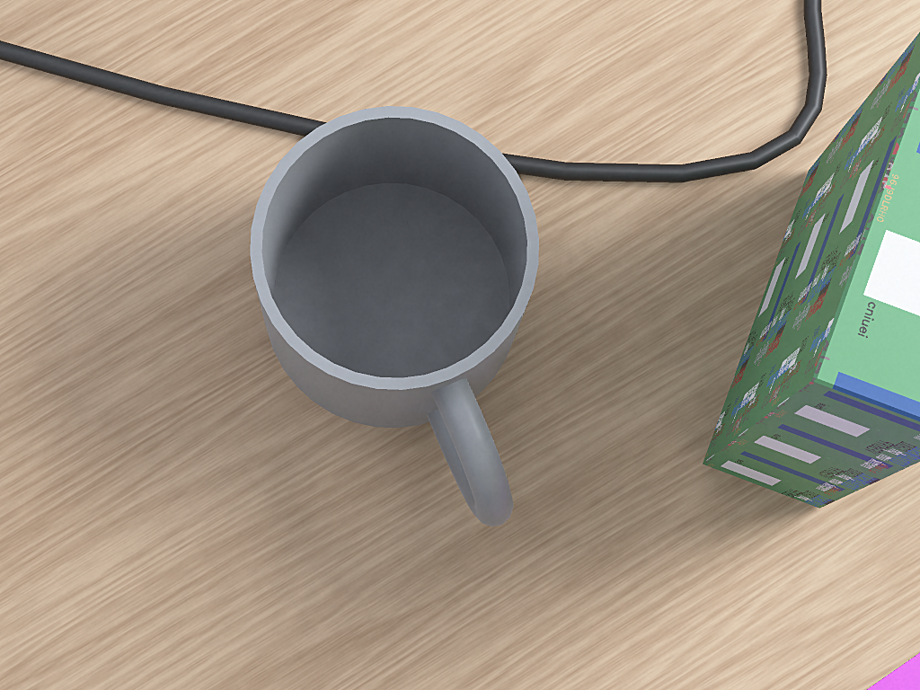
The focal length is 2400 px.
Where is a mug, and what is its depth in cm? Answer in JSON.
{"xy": [399, 278], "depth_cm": 68.2}
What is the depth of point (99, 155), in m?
0.69
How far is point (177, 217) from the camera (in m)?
0.69
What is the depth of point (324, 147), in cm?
62.1
